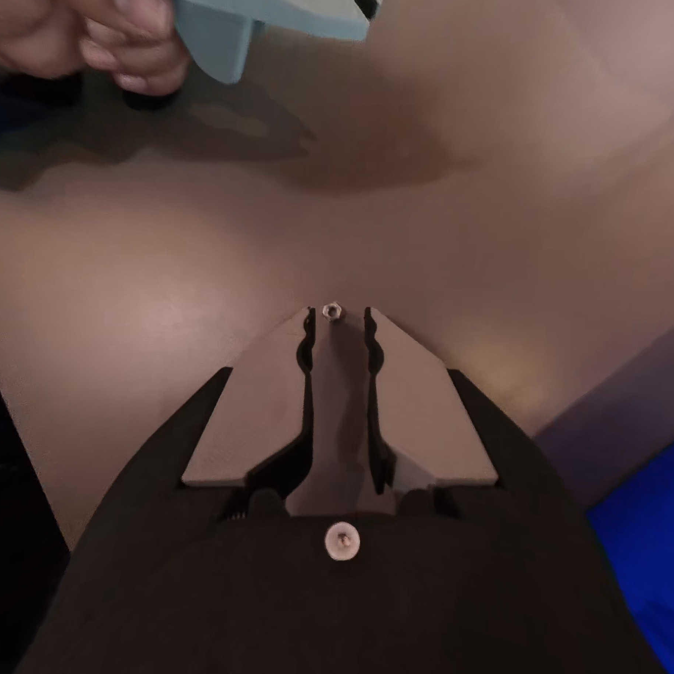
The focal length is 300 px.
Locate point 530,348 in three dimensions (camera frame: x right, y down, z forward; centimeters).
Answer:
(10.6, 0.7, 16.0)

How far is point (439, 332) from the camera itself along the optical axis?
16.4 cm

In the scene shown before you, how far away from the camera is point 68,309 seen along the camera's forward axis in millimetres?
178

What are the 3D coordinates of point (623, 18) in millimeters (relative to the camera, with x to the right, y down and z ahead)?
(174, -193, 177)

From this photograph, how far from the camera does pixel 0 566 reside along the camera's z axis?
0.232 meters

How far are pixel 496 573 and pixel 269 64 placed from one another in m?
0.262

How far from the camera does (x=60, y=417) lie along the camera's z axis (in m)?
0.171

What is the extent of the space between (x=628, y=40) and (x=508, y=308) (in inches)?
7.13

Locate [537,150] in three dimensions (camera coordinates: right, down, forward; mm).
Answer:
(118, -109, 172)

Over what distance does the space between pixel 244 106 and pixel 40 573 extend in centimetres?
39.6

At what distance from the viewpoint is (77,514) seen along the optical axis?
164 mm

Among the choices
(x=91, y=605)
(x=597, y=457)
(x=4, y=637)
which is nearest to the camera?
(x=91, y=605)

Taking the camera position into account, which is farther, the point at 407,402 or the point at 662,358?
the point at 662,358

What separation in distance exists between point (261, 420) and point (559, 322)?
0.167 metres

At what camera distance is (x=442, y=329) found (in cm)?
16.4

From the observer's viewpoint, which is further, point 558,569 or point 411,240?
point 411,240

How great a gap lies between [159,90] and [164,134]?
0.087ft

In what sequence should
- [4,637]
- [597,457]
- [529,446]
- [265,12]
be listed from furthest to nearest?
1. [4,637]
2. [597,457]
3. [265,12]
4. [529,446]

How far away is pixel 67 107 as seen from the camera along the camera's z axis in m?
0.193

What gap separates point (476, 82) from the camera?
0.587ft

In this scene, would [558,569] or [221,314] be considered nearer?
[558,569]

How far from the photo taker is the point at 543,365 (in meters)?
0.158

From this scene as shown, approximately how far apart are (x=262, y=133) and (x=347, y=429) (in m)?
0.185
